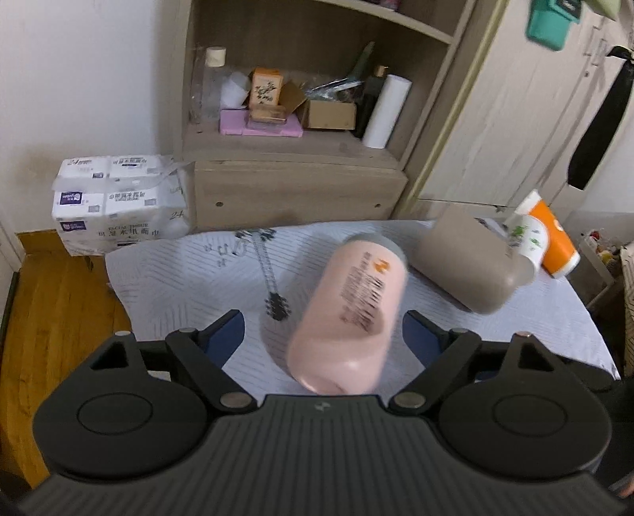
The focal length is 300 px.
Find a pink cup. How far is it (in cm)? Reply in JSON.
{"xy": [351, 312], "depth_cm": 17.0}
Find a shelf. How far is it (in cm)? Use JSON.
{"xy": [293, 163], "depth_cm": 54.2}
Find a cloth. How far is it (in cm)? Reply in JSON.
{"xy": [178, 278], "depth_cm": 21.8}
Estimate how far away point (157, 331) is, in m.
0.18
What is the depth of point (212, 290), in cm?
22.0
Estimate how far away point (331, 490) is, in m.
0.04
